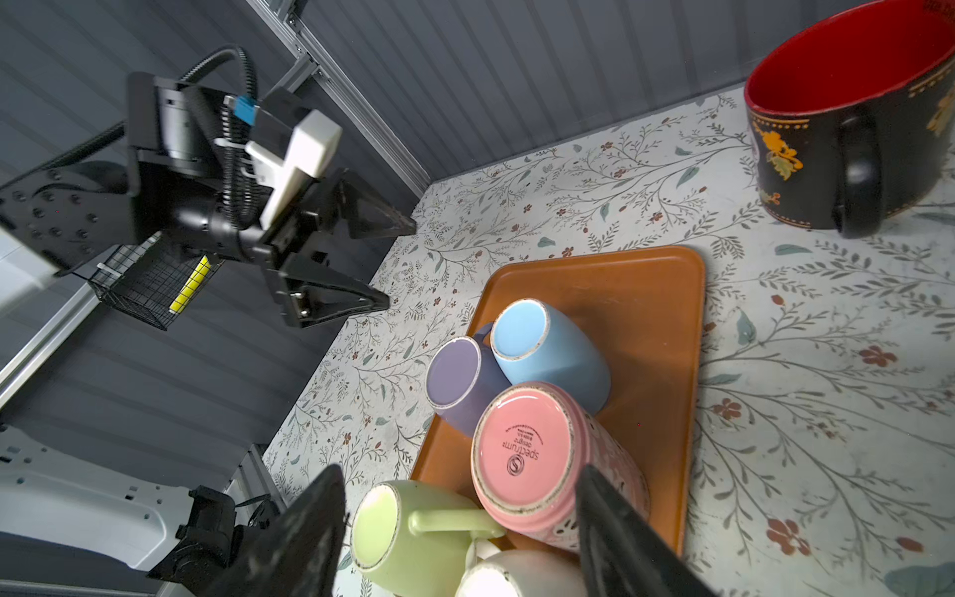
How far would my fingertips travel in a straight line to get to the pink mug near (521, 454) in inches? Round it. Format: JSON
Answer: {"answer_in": 5}
